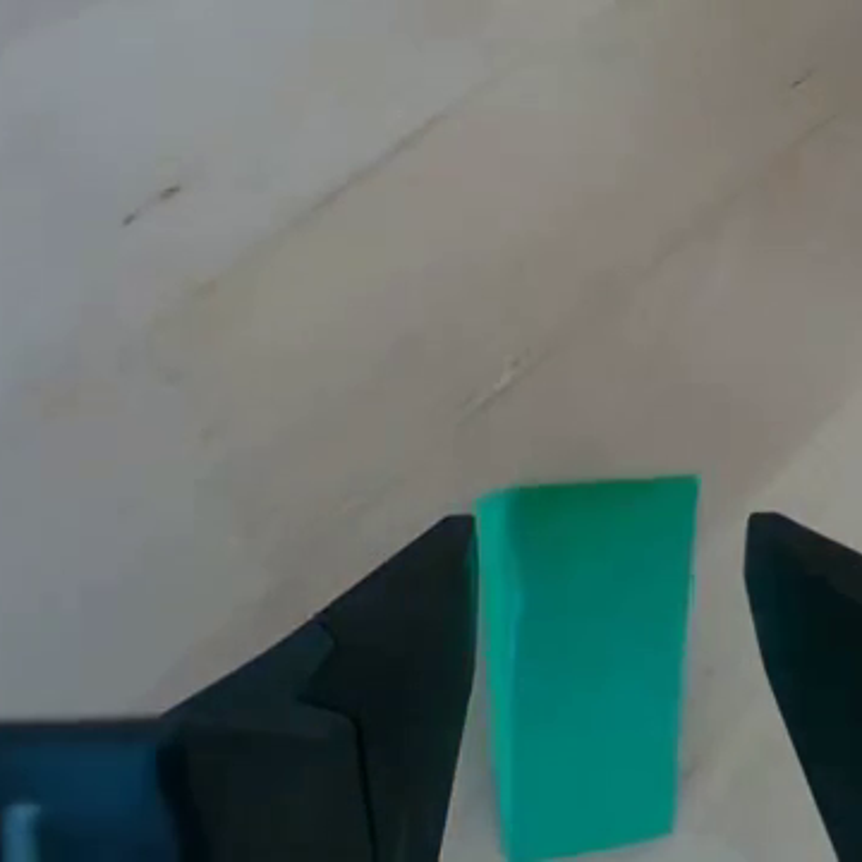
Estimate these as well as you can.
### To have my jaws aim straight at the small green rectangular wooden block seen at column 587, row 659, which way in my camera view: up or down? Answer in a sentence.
To face the small green rectangular wooden block seen at column 587, row 659 head-on, the arm should shift in its camera frame down.

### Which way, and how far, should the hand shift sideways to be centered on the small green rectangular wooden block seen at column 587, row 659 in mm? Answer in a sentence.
Measured left/right from the fingertips, the small green rectangular wooden block seen at column 587, row 659 sits 2mm left.

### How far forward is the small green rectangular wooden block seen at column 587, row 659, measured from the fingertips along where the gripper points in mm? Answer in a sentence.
For the fingertips to be even with the small green rectangular wooden block seen at column 587, row 659, the arm must advance 7mm.

